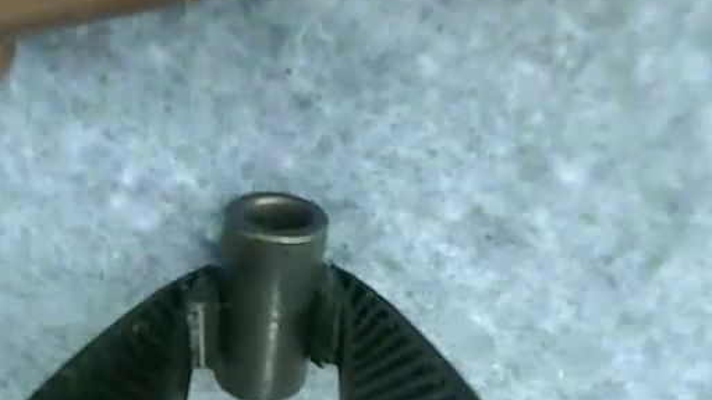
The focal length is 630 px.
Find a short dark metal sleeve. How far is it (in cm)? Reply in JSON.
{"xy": [273, 232], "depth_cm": 10.2}
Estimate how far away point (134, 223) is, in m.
0.117
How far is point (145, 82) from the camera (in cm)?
10.6
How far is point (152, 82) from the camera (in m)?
0.106
